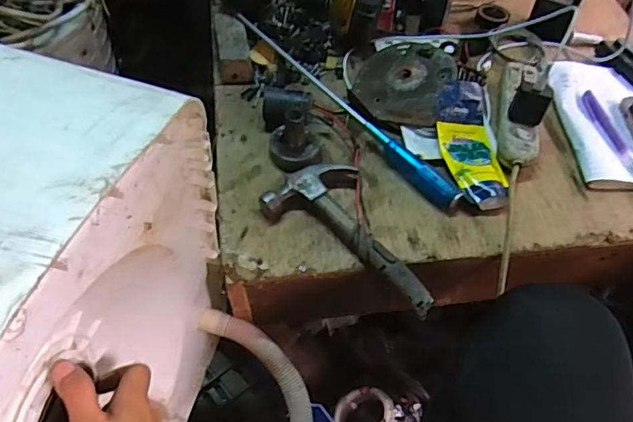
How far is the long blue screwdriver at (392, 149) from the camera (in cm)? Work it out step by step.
Edges: (236, 17), (461, 196)
Actual size across the line of sight ≈ 35.4 cm
Size in the image = √((461 - 236)² + (196 - 17)²) = 288 px
Focal length ≈ 520 px
Distance from the camera = focal length · actual size / size in the image = 520 · 35.4 / 288 = 63.9 cm
